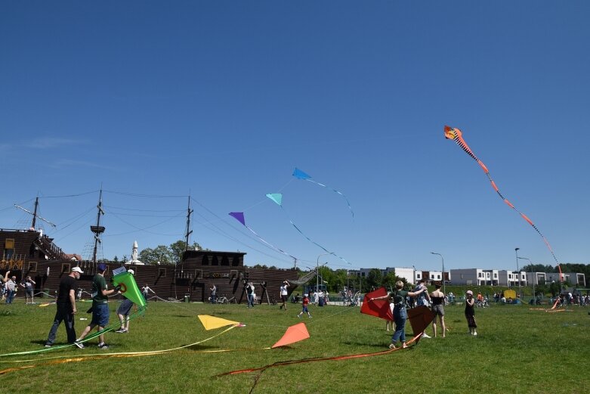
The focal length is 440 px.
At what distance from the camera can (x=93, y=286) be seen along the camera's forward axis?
11.6m

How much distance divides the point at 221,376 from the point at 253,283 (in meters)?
43.9

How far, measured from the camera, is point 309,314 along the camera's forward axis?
2441 centimetres

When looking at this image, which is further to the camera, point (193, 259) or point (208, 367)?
point (193, 259)

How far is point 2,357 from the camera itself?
30.7 ft

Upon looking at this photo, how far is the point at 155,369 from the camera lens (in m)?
8.73

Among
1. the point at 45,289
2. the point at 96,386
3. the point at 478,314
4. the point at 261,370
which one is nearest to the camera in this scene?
the point at 96,386

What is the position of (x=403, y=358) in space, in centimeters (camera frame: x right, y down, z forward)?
(257, 381, 1049)

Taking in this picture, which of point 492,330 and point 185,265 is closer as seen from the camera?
point 492,330

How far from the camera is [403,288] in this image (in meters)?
12.7

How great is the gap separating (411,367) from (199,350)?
16.8 feet

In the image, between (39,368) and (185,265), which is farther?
(185,265)

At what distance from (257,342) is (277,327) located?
483 centimetres

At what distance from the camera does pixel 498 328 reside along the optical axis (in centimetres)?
1858

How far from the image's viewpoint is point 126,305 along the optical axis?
1425 centimetres

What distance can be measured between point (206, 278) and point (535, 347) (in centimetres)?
4209

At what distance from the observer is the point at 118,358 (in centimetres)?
969

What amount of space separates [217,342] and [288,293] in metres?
33.3

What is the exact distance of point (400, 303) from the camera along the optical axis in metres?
12.2

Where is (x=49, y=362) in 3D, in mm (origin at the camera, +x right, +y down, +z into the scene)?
(-4960, 3342, 8984)

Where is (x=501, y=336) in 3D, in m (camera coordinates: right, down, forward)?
(7.22, 4.85, 15.52)

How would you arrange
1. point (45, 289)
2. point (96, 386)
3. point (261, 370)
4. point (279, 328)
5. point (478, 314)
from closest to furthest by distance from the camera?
point (96, 386) < point (261, 370) < point (279, 328) < point (478, 314) < point (45, 289)

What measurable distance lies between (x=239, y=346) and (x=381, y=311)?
479 centimetres
